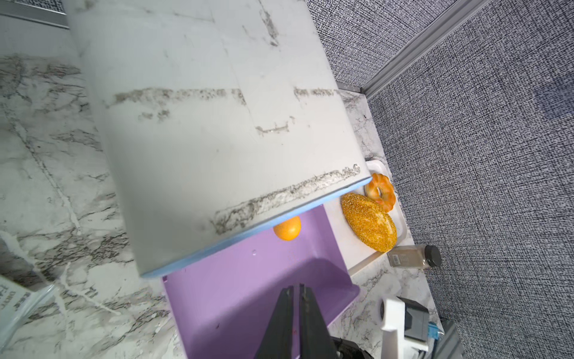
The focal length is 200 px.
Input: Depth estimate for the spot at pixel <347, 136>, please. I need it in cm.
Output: roughly 18.8 centimeters
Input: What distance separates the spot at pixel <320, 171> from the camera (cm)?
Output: roughly 15.8 centimeters
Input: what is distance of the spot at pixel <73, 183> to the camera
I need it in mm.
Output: roughly 245 millimeters
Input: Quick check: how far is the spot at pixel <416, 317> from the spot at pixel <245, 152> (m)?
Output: roughly 0.226 meters
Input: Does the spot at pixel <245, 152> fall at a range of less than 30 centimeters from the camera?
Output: yes
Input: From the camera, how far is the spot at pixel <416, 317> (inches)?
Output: roughly 8.0 inches
